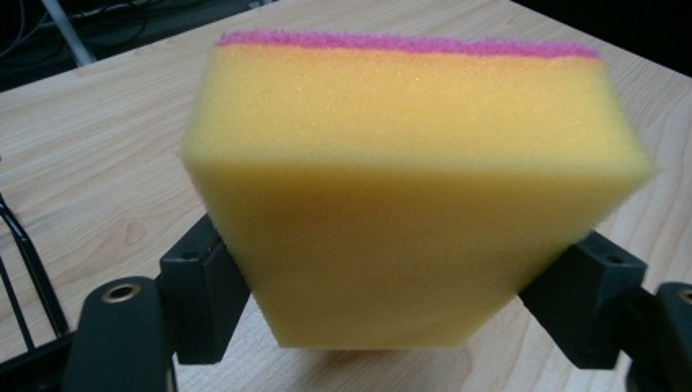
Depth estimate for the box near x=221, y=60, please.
not in view
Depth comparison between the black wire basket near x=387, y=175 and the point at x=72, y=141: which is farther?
can't see any black wire basket
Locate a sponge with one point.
x=416, y=188
